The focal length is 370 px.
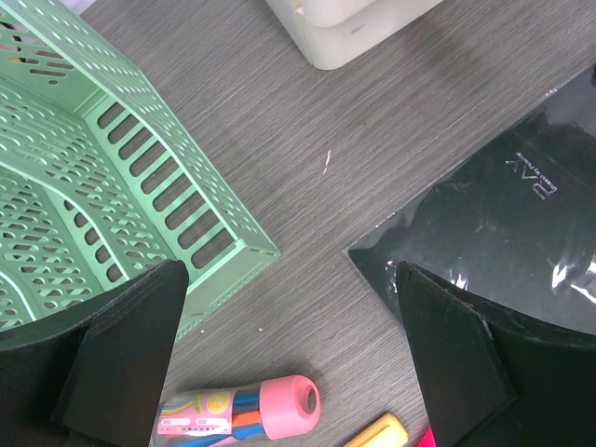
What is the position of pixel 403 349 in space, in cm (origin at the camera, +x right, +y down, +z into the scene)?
(8.3, 9.9, 29.0)

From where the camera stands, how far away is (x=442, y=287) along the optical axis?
111mm

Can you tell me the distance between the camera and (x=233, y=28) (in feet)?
1.209

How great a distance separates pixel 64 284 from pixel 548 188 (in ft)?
1.341

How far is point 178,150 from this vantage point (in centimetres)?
27.7

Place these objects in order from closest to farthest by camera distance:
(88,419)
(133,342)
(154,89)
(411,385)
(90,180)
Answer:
(88,419)
(133,342)
(411,385)
(90,180)
(154,89)

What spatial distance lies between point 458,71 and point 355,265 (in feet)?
0.623

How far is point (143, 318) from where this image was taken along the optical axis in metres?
0.107

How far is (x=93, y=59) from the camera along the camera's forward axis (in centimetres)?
25.7

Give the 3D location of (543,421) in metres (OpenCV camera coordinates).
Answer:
(0.045, 0.036, 0.066)

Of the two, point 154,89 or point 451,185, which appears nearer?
point 451,185

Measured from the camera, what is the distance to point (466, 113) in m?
0.306

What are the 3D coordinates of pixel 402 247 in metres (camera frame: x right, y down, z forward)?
(0.085, 0.018, 0.300)

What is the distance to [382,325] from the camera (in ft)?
0.972

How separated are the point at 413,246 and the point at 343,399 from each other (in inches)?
5.36

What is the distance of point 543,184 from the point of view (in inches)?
11.06

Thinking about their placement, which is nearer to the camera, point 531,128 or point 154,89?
point 531,128

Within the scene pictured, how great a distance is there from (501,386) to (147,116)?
27.3cm

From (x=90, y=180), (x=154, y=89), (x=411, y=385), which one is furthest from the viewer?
(x=154, y=89)

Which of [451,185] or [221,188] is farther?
[221,188]

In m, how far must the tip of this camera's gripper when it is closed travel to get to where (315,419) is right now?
0.176

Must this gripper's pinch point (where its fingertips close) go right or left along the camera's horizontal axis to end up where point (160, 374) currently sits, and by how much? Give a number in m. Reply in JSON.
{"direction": "left", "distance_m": 0.043}

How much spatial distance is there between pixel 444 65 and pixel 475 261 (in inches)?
6.71

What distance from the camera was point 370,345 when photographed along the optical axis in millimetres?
296

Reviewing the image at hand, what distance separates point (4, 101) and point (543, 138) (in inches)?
16.69

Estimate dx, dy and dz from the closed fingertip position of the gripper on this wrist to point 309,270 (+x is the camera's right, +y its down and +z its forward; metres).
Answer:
(0.013, 0.021, 0.167)

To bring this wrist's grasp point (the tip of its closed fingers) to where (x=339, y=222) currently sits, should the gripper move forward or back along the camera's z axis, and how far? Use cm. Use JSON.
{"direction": "forward", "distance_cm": 16.7}
